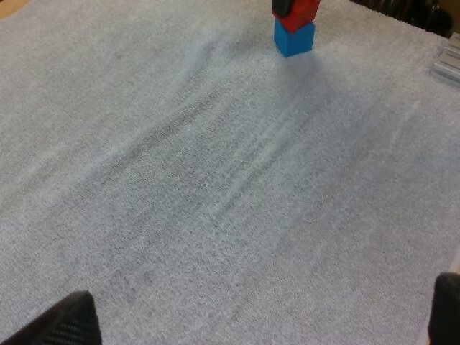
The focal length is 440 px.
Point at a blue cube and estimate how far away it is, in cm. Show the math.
Pixel: (295, 43)
Endpoints: (274, 37), (312, 41)
Size in the image = sqrt((312 - 274)**2 + (41 - 37)**2) = 38 px
Real size ~ 5.0 cm
Depth = focal length * real size / size in the image = 440 * 5.0 / 38 = 57.9 cm
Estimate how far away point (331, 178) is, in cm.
45.7
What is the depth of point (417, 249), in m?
0.412
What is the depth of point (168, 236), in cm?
42.1
